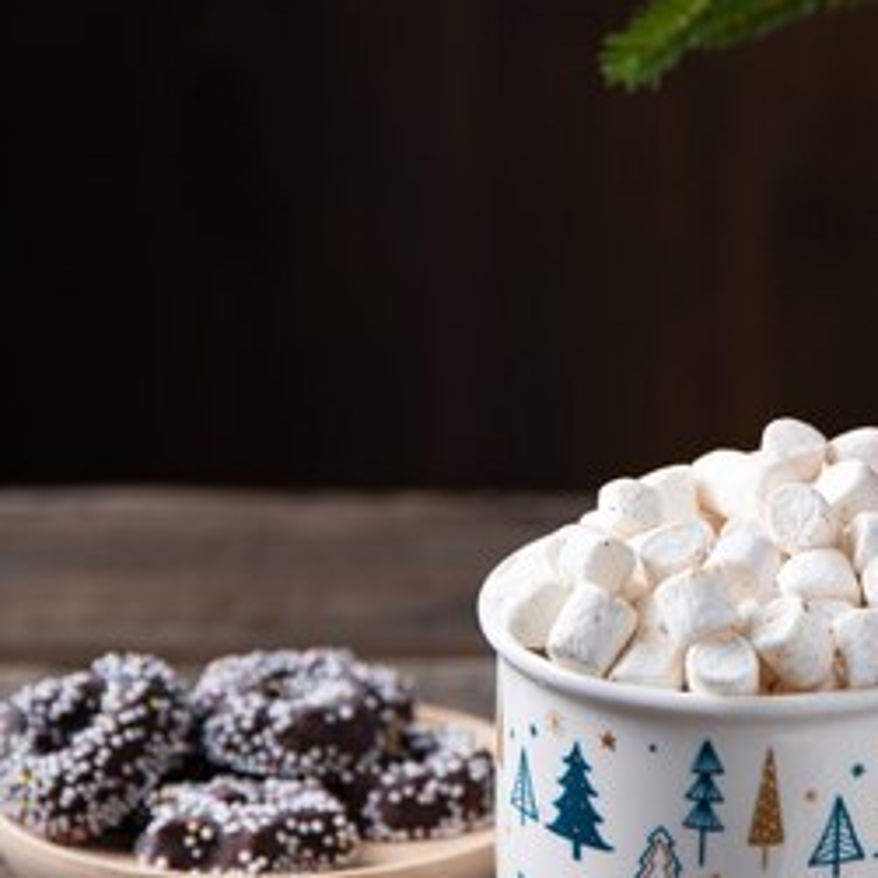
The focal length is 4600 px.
The estimate for the length of the chocolate cookie at x=246, y=827 is 4.7 centimeters.
In camera coordinates, the chocolate cookie at x=246, y=827 has a depth of 98.6 centimeters.
